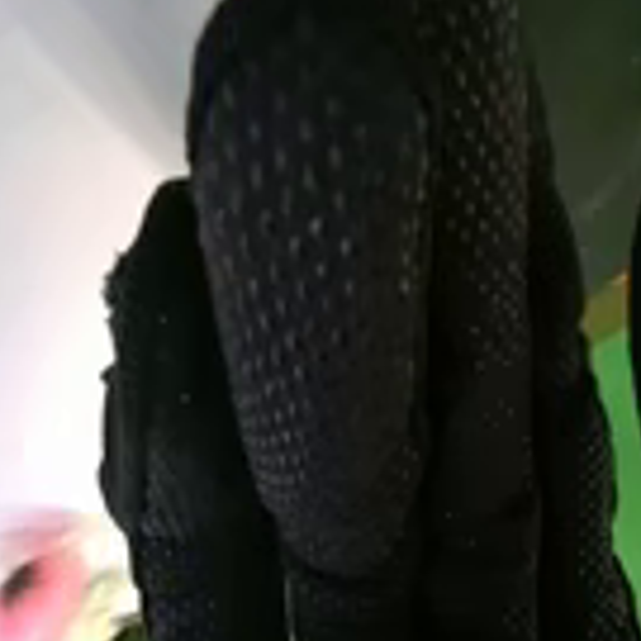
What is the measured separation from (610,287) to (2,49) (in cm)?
32.8

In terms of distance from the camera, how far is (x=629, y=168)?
0.215 meters

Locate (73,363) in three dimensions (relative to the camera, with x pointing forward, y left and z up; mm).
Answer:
(179, 75, -8)

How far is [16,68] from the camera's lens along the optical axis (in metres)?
0.105

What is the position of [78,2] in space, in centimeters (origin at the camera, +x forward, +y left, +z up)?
(9.9, 4.0, 3.0)

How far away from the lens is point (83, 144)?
0.120 metres

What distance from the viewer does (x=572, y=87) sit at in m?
0.164

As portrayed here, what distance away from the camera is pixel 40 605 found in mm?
249

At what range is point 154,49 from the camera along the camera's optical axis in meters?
0.109

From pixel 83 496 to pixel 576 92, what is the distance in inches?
8.82

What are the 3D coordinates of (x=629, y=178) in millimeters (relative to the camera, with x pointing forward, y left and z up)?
(222, -138, 36)

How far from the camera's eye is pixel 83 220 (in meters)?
0.136

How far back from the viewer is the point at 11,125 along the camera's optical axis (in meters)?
0.113

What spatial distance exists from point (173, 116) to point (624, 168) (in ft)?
0.608

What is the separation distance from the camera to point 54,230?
13.5 cm
